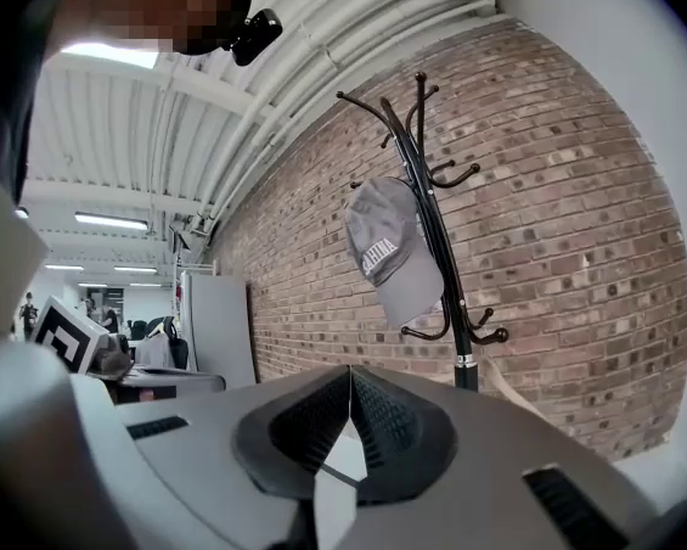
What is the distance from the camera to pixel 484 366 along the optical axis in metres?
0.515

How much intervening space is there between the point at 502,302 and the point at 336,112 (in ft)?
5.025

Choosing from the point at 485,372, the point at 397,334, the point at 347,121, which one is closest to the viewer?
the point at 485,372

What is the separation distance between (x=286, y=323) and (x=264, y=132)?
1535 mm

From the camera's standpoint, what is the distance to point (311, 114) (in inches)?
47.66

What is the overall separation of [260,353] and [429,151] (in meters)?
1.930

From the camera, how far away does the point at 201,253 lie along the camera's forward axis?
342.2cm

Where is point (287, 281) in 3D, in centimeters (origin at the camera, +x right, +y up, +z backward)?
(-39.9, -4.9, -129.1)

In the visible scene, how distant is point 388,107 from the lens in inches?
17.99

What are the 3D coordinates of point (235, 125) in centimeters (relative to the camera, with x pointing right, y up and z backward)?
(-111.1, 148.4, -140.4)

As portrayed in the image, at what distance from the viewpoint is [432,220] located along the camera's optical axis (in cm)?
37.9

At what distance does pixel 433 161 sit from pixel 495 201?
31.4 cm

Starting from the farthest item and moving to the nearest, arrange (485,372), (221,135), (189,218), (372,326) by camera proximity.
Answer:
(189,218), (221,135), (372,326), (485,372)

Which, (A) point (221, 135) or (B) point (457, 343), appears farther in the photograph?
(A) point (221, 135)

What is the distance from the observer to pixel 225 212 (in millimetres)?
2486

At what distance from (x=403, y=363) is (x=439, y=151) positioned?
36.50 inches

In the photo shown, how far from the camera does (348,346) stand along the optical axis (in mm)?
914

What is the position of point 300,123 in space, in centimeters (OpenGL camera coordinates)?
(-37.7, 128.0, -128.3)

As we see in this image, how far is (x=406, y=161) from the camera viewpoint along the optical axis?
1.340 ft

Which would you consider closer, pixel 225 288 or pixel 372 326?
pixel 372 326

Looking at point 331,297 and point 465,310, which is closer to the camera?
point 465,310

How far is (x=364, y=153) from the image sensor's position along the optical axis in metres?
0.902

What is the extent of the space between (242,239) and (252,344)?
1.174m
